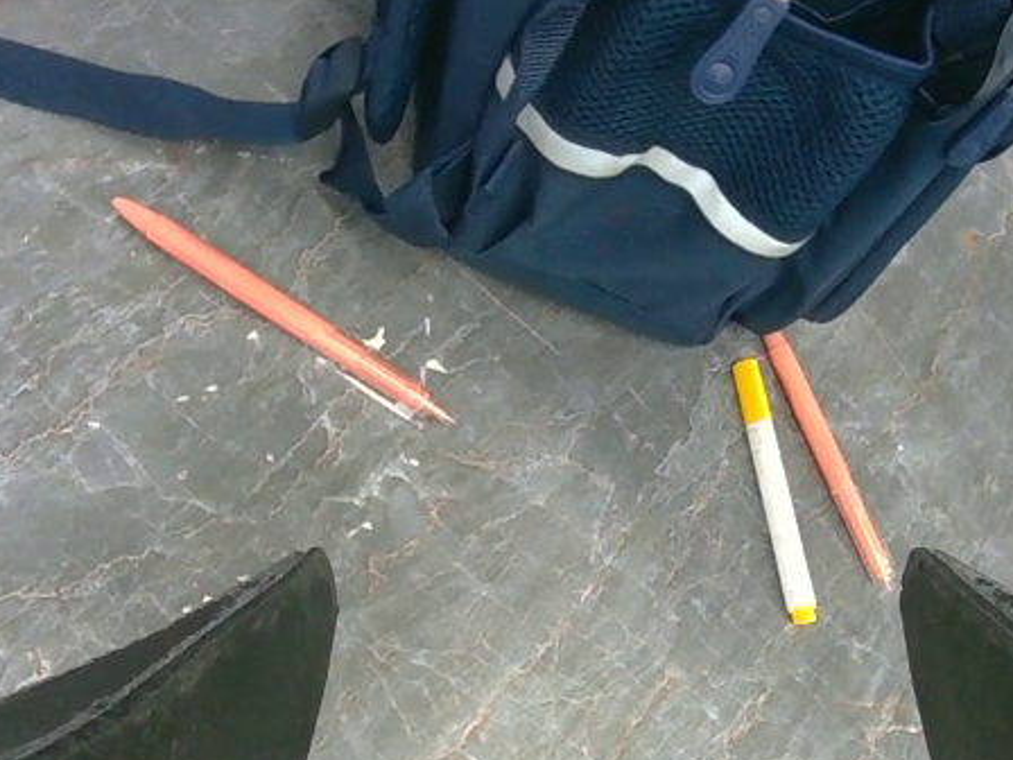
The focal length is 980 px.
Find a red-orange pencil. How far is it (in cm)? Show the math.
Location: (172, 238)
Endpoints: (114, 199), (450, 420)
Size in the image = sqrt((450 - 114)^2 + (420 - 199)^2) = 402 px
True size ≈ 14.7 cm
Depth = focal length * true size / size in the image = 980 * 14.7 / 402 = 35.8 cm
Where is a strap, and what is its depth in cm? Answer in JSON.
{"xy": [46, 80], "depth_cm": 36.4}
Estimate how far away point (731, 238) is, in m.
0.318
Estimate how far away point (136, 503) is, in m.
0.334
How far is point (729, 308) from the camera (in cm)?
38.9
